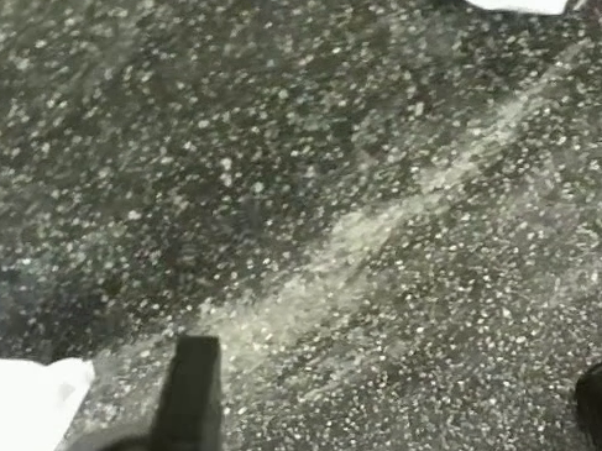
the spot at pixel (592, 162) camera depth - 39 cm
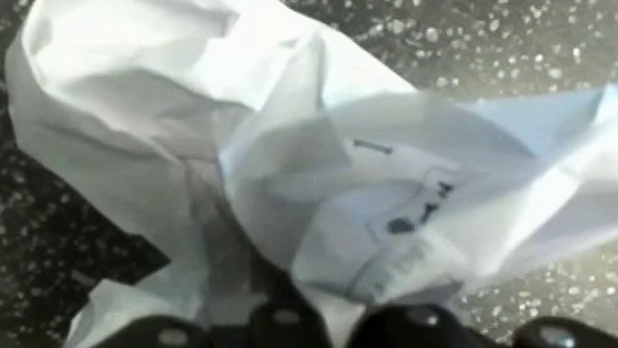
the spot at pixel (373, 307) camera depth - 14 cm
